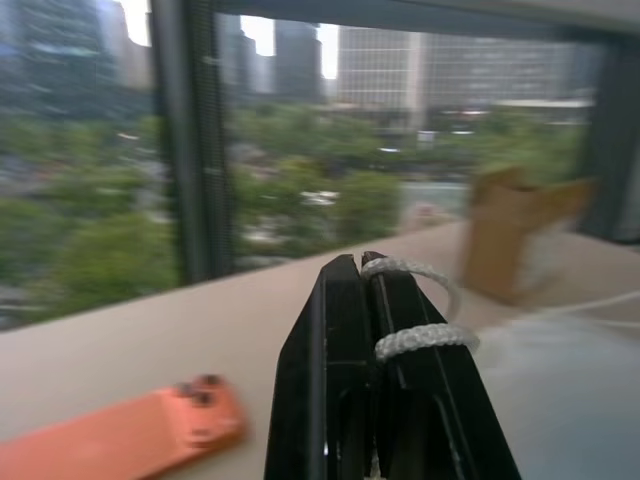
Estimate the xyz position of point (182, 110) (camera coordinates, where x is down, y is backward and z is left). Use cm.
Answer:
(-25.7, -77.5, 27.2)

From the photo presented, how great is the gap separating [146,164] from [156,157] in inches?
1.07

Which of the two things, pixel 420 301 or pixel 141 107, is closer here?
pixel 420 301

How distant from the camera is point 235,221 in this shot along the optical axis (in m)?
0.937

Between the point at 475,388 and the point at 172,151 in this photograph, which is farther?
the point at 172,151

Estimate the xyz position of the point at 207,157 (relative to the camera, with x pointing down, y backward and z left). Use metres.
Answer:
(-0.174, -0.825, 0.236)

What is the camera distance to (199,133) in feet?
2.619

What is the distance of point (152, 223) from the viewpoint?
2.980 ft

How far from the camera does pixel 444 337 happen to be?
0.207 ft

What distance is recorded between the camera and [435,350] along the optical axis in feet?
0.202

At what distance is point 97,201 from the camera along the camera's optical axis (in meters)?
0.858

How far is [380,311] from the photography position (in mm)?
69

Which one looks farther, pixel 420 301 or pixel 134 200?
pixel 134 200

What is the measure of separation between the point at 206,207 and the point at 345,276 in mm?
813

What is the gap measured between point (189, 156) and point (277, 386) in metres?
0.822

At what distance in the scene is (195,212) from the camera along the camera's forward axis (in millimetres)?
846

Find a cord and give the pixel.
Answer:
(419, 339)
